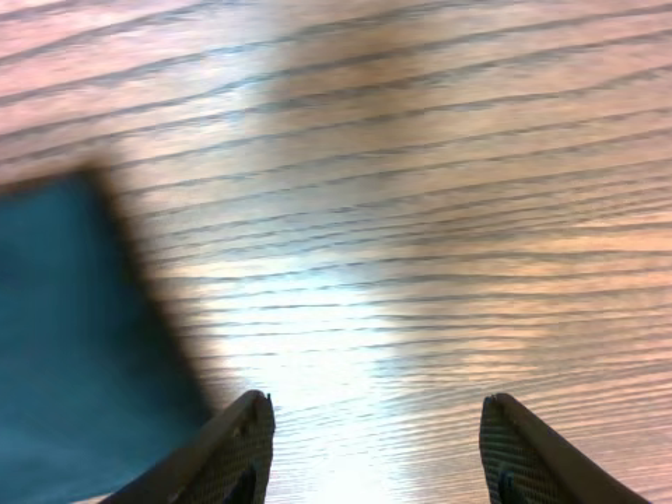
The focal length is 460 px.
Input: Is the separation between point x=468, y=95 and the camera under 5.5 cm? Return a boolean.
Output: False
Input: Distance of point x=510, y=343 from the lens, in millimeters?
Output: 179
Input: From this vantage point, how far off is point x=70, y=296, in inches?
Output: 6.6
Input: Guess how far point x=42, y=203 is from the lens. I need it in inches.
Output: 6.0
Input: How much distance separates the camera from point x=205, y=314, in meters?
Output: 0.173
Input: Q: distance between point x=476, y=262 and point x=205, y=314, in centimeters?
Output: 10.2
